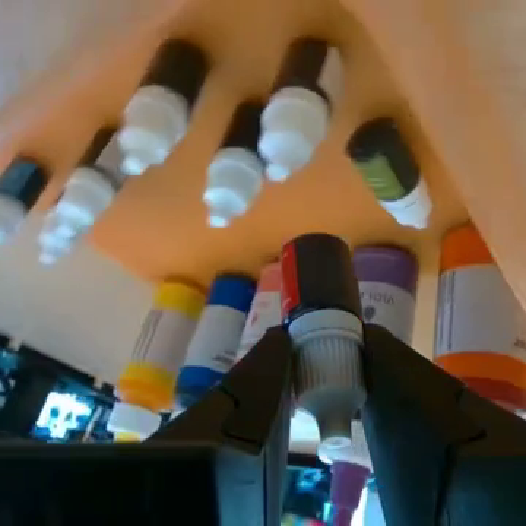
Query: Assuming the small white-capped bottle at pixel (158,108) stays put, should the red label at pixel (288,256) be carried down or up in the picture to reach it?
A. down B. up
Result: B. up
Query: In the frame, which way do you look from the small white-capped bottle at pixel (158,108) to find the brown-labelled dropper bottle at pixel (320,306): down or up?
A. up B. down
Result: B. down
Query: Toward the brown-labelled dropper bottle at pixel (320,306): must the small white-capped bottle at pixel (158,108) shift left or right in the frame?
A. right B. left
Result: A. right
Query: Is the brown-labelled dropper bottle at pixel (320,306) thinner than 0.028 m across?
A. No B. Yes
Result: B. Yes
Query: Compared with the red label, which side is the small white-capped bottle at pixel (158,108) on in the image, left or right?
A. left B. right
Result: A. left
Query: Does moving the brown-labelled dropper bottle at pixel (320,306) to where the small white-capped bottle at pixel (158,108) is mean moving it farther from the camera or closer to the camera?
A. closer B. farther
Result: B. farther
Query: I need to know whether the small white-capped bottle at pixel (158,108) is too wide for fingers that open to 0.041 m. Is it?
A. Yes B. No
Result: B. No
